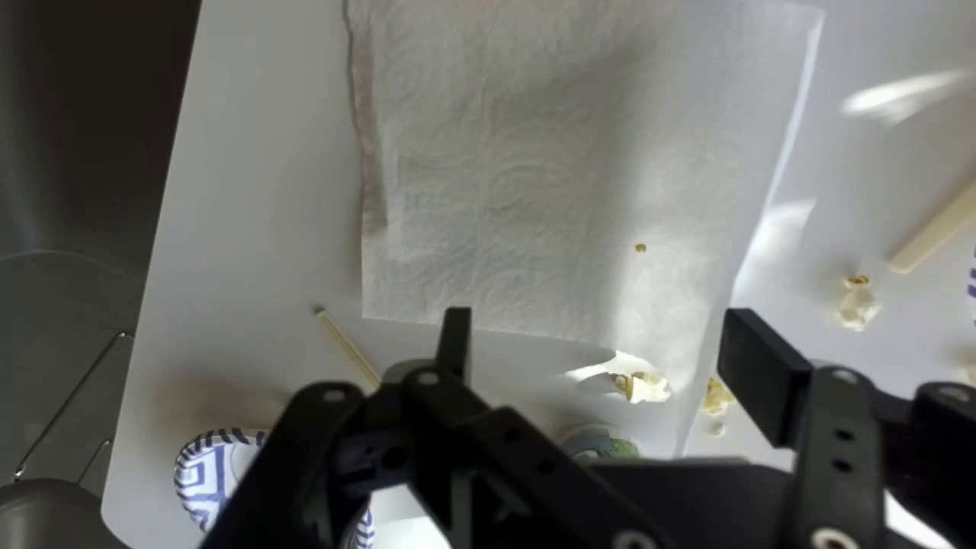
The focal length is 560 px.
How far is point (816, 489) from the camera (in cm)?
7.9
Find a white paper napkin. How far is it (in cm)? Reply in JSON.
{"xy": [518, 176], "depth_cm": 27.8}
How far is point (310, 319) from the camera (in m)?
0.351
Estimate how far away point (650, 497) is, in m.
0.087
